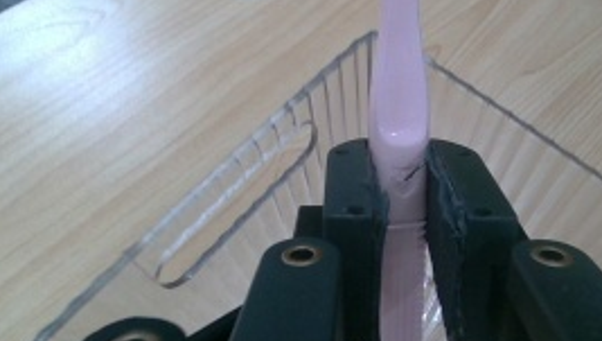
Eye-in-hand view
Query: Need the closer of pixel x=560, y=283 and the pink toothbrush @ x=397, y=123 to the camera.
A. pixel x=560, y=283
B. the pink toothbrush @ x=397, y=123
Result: A.
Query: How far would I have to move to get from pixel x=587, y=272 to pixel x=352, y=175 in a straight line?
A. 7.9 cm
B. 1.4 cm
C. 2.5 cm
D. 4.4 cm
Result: D.
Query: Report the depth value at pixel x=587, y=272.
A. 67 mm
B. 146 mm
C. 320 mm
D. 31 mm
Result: A.
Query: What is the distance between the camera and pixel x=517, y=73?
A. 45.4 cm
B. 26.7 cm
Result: B.
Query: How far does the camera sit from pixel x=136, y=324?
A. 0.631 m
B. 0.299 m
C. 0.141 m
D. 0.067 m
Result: D.
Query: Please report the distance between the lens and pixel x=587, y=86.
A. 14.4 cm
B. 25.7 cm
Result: B.
